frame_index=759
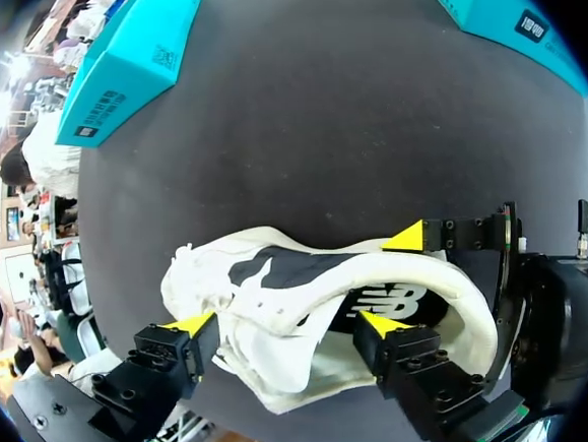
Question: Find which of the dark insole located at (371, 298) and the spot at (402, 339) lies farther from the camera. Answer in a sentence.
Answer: Looking at the dark insole located at (371, 298) and the spot at (402, 339), the one further back is the dark insole located at (371, 298).

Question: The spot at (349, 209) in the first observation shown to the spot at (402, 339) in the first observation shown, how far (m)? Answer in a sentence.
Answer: The vector from the spot at (349, 209) in the first observation shown to the spot at (402, 339) in the first observation shown has a length of 0.128 m.

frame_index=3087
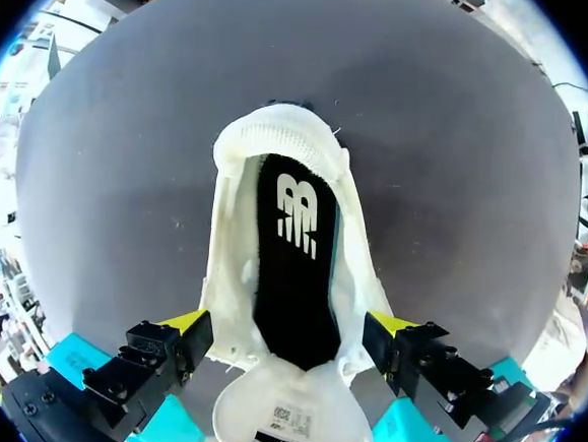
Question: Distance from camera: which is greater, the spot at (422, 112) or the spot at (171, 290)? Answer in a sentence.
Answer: Of the spot at (422, 112) and the spot at (171, 290), the one sitting further away is the spot at (171, 290).

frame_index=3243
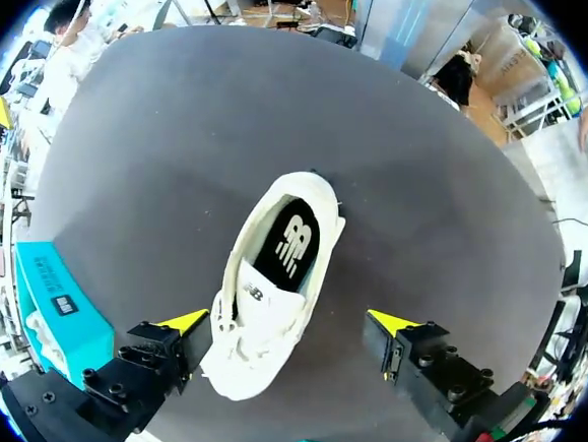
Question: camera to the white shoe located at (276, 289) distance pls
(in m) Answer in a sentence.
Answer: In camera coordinates, the white shoe located at (276, 289) has a depth of 0.148 m.

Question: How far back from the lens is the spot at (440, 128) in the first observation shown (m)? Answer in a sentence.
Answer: Relative to the camera, the spot at (440, 128) in the first observation shown sits at a depth of 0.149 m.

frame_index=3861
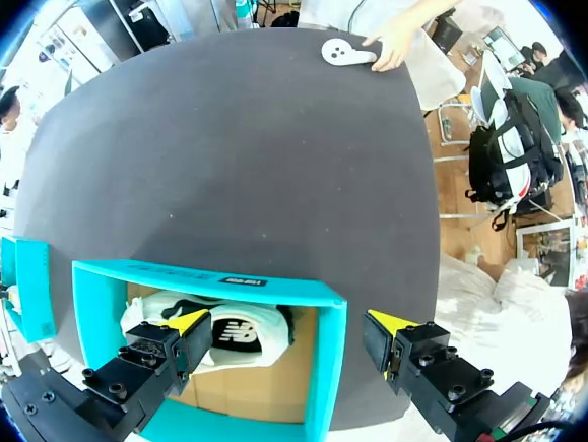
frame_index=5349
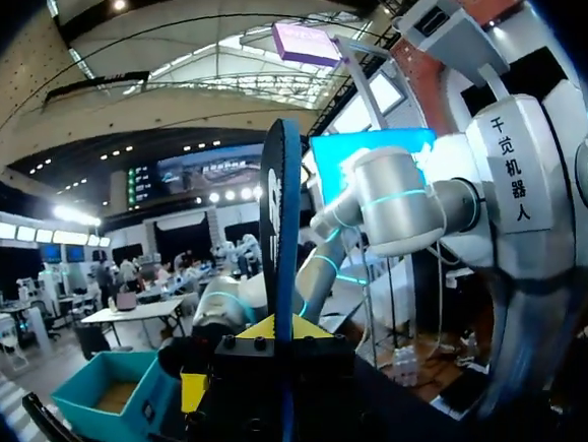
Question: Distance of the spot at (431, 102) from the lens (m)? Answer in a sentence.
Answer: The distance between the camera and the spot at (431, 102) comes out to 1.721 m.

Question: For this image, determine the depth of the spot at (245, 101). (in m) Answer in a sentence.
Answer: The camera sees the spot at (245, 101) at a depth of 5.361 m.

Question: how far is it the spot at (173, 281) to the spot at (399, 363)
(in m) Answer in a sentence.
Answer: The vector from the spot at (173, 281) to the spot at (399, 363) has a length of 3.392 m.

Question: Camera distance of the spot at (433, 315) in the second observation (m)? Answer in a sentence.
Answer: The distance between the lens and the spot at (433, 315) in the second observation is 0.205 m.

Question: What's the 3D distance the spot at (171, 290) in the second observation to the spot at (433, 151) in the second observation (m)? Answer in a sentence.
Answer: The Euclidean distance from the spot at (171, 290) in the second observation to the spot at (433, 151) in the second observation measures 0.319 m.

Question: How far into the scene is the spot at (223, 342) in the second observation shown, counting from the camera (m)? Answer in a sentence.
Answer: The camera sees the spot at (223, 342) in the second observation shown at a depth of 0.104 m.

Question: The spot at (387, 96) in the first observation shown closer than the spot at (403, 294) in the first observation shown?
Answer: no

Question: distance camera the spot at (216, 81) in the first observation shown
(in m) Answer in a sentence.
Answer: By my estimate, the spot at (216, 81) in the first observation shown is 0.224 m from the camera.

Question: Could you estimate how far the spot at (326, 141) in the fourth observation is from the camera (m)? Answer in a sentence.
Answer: The spot at (326, 141) in the fourth observation lies at roughly 0.362 m from the camera.

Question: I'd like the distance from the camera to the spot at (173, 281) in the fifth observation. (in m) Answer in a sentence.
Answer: The z-distance from the camera to the spot at (173, 281) in the fifth observation is 3.082 m.

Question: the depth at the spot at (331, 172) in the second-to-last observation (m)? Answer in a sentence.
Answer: Measured from the camera, the spot at (331, 172) in the second-to-last observation is 0.353 m away.

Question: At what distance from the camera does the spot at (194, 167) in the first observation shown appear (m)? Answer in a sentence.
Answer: Measured from the camera, the spot at (194, 167) in the first observation shown is 0.237 m away.

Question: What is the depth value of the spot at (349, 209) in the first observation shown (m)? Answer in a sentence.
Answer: The spot at (349, 209) in the first observation shown appears at a camera distance of 0.182 m.

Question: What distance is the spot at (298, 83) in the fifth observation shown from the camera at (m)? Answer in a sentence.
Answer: By my estimate, the spot at (298, 83) in the fifth observation shown is 5.092 m from the camera.

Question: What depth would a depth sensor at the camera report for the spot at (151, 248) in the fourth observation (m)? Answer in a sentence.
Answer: The picture puts the spot at (151, 248) in the fourth observation at a depth of 0.323 m.

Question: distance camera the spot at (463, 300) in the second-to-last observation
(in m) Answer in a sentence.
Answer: Relative to the camera, the spot at (463, 300) in the second-to-last observation sits at a depth of 0.477 m.

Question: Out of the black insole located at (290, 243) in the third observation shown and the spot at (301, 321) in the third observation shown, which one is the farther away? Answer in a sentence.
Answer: Between the black insole located at (290, 243) in the third observation shown and the spot at (301, 321) in the third observation shown, the more distant from the lens is the black insole located at (290, 243) in the third observation shown.

